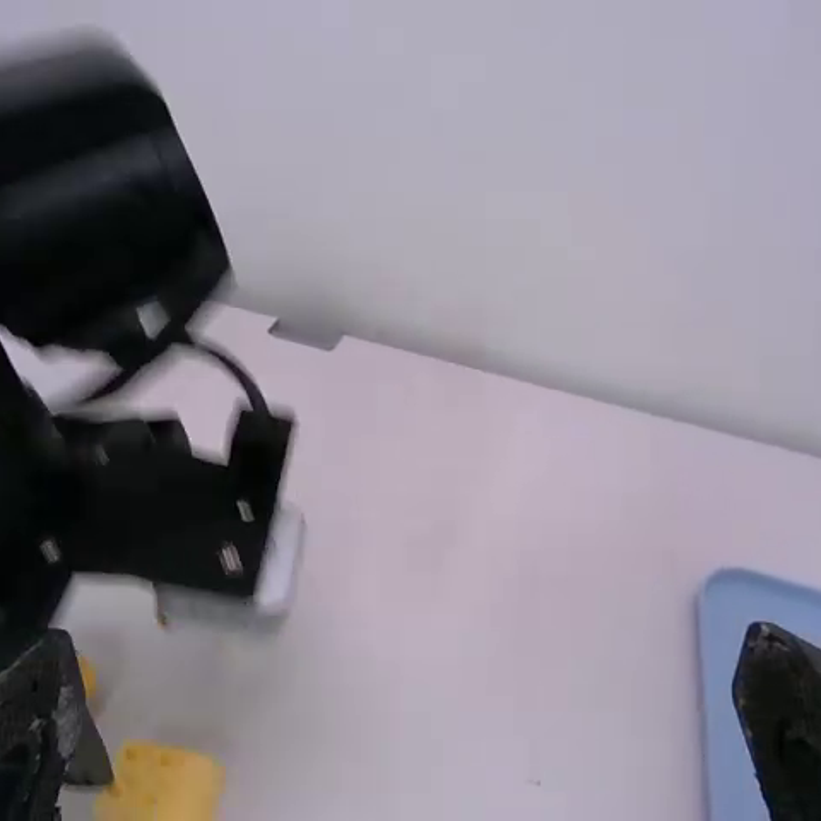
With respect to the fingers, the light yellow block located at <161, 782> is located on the left.
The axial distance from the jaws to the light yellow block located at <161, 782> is 12.1 centimetres.
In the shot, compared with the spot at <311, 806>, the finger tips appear higher.
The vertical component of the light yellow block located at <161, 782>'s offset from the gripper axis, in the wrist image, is 19.7 centimetres down.
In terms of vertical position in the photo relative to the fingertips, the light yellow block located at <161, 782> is further down.
